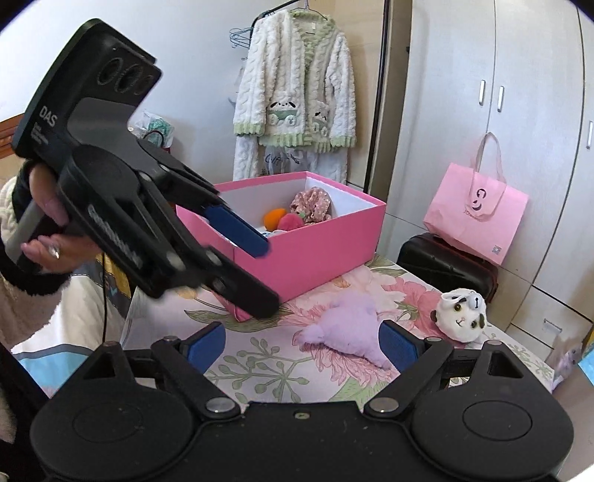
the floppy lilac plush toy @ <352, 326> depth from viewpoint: 301 mm
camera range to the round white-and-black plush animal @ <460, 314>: 301 mm
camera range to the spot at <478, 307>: 293 mm
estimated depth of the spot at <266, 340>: 316 mm
